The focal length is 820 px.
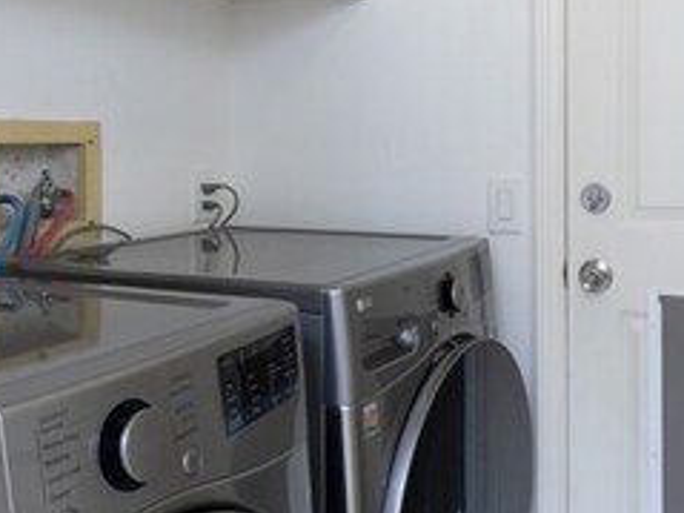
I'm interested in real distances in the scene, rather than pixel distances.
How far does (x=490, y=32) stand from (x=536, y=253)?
503 millimetres

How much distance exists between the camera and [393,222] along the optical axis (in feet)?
6.28

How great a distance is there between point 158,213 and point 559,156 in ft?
2.95

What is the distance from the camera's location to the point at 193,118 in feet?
6.47

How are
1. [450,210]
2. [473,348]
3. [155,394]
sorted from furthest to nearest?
1. [450,210]
2. [473,348]
3. [155,394]

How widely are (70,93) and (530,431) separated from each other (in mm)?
1163

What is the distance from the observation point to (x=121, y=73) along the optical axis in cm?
176

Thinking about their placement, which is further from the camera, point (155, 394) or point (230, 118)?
point (230, 118)

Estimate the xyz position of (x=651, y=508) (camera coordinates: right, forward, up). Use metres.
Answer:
(0.65, 1.72, -0.52)

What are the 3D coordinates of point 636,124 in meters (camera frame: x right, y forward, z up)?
(0.63, 1.65, 0.28)

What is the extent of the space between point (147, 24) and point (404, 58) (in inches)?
22.7

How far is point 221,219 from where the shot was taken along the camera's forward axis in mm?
2040

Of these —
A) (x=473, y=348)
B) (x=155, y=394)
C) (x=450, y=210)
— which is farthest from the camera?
(x=450, y=210)

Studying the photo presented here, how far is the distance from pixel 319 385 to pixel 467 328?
1.61ft

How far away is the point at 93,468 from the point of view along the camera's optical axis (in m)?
0.74

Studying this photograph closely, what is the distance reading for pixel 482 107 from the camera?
1.80 metres

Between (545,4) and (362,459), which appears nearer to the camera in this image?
(362,459)

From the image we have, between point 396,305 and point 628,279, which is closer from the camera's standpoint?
point 396,305

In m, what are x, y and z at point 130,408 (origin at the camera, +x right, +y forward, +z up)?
(-0.18, 0.78, -0.13)

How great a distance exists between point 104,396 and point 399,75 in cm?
129

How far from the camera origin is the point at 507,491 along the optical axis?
1.65 m

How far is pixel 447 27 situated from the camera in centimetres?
181

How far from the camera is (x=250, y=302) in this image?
3.56ft
